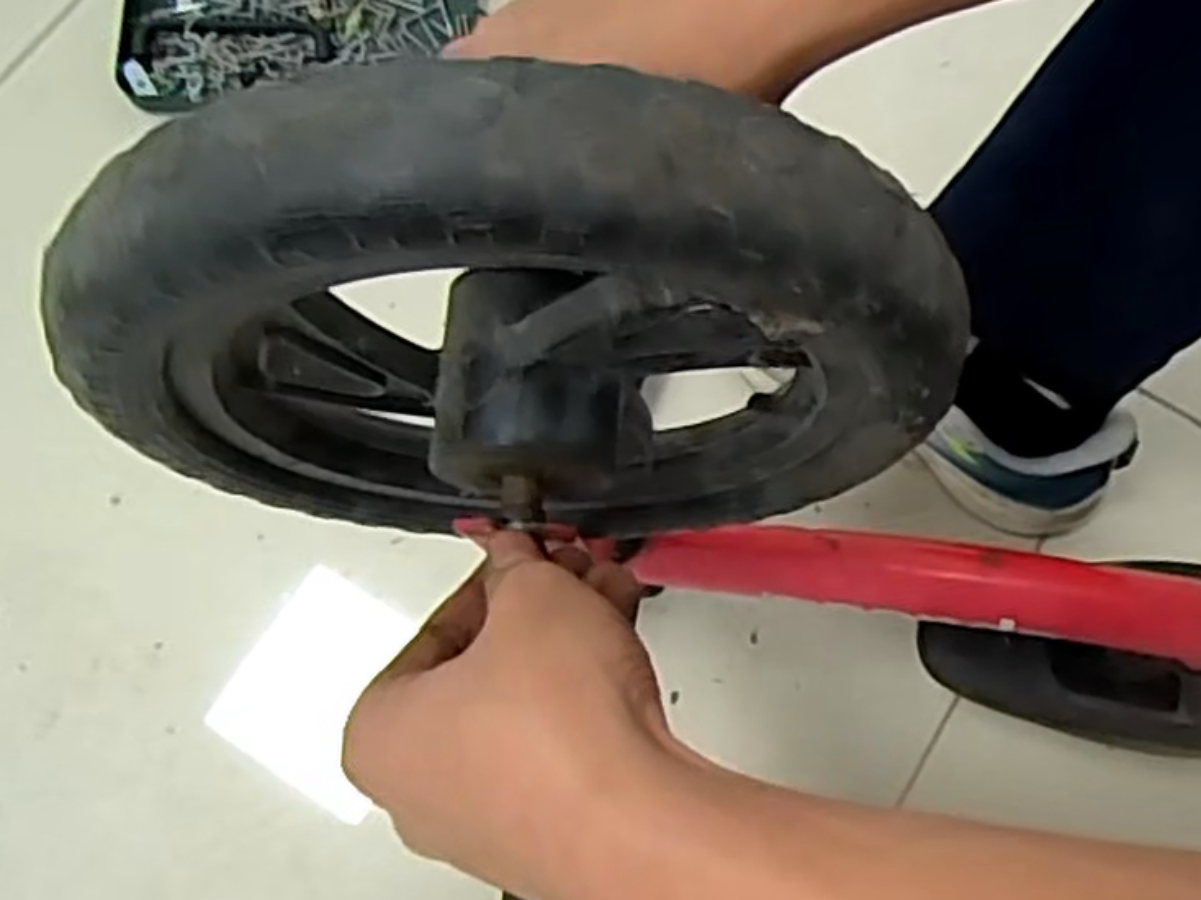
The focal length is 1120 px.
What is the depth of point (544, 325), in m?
0.30
